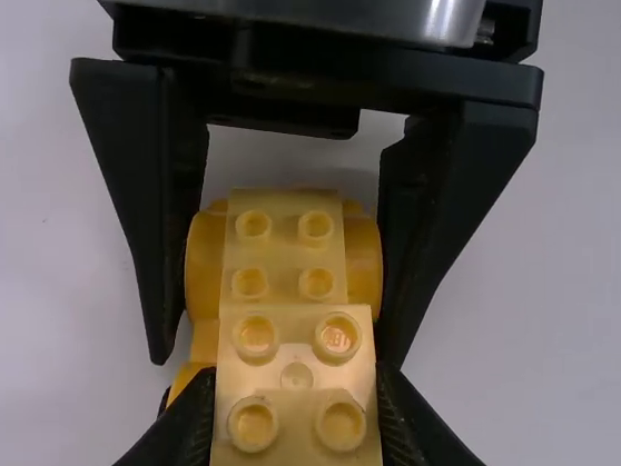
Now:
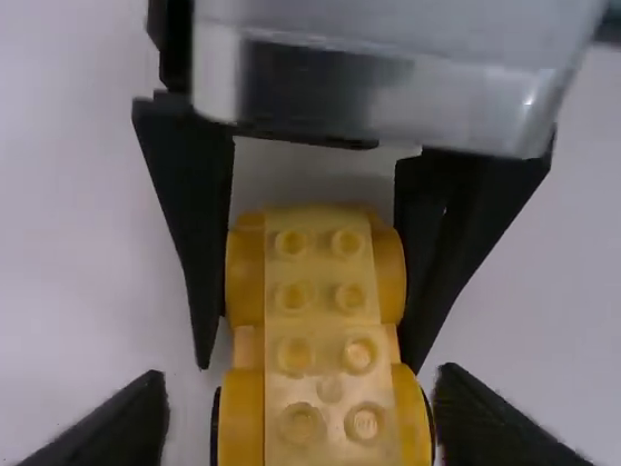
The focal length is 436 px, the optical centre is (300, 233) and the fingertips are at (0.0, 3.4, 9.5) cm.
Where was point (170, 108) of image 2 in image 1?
[118, 70]
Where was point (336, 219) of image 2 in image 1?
[306, 203]
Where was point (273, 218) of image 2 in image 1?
[237, 200]
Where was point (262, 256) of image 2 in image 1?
[222, 239]
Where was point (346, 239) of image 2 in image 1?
[314, 222]
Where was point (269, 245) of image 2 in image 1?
[230, 227]
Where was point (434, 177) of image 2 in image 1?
[414, 159]
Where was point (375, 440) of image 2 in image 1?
[350, 454]
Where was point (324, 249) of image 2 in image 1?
[289, 232]
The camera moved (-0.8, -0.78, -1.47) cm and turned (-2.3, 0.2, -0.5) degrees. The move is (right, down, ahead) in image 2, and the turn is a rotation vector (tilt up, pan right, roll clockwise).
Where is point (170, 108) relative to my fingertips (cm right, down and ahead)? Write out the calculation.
Same point in image 1: (118, 70)
Lens distortion: small
Without the rotation = (118, 70) rotated by (2.3, -0.2, 0.5) degrees = (115, 48)
Parallax in y = 48 - 108 = -60 px
Pixels from centre = 48 - 233 = -185 px
Depth = (focal length × move down - pixels from centre × move ahead) / parallax = (436 × (-0.78) - (-185) × (-1.47)) / (-60) = (-340.08 - 271.95) / (-60) = -612.03 / (-60) = 10.2 cm
Right of the camera = (x - centre x) × depth / focal length = (170 - 300) × 10.2 / 436 = -3.0 cm
Down from the camera = (y - centre y) × depth / focal length = (108 - 233) × 10.2 / 436 = -2.9 cm
Offset = (right, down, depth) - fingertips = (-3.0, -2.9, 10.2) - (0.0, 3.4, 9.5) = (-3.0, -6.3, 0.7) cm
Is that point where the fingertips would close? no
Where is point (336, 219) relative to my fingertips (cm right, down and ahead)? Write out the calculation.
Same point in image 1: (306, 203)
Lens distortion: small
Without the rotation = (306, 203) rotated by (2.3, -0.2, 0.5) degrees = (305, 185)
Parallax in y = 185 - 219 = -34 px
Pixels from centre = 185 - 233 = -48 px
Depth = (focal length × move down - pixels from centre × move ahead) / parallax = (436 × (-0.78) - (-48) × (-1.47)) / (-34) = (-340.08 - 70.56) / (-34) = -410.64 / (-34) = 12.1 cm
Right of the camera = (x - centre x) × depth / focal length = (336 - 300) × 12.1 / 436 = 1.0 cm
Down from the camera = (y - centre y) × depth / focal length = (219 - 233) × 12.1 / 436 = -0.4 cm
Offset = (right, down, depth) - fingertips = (1.0, -0.4, 12.1) - (0.0, 3.4, 9.5) = (1.0, -3.8, 2.6) cm
Is that point where the fingertips would close? no
